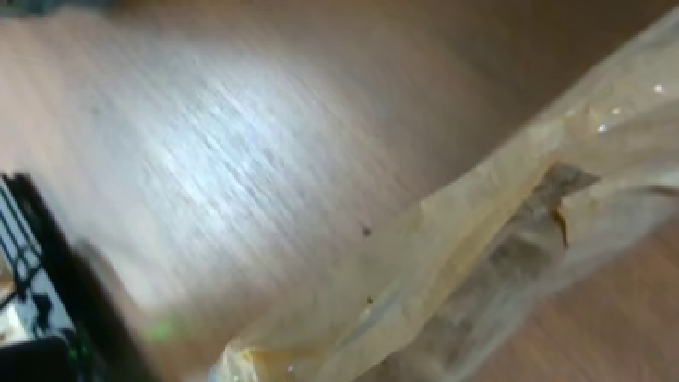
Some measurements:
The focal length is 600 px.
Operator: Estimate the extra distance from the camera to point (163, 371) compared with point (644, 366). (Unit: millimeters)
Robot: 181
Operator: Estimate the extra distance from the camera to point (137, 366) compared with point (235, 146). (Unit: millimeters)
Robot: 74
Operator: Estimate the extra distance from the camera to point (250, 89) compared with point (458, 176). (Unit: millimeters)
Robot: 77
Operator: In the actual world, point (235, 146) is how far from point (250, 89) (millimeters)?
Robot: 36
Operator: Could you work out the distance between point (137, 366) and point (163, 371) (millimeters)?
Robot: 34
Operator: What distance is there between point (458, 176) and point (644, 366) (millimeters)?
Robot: 103
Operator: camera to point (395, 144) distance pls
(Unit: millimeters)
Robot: 293
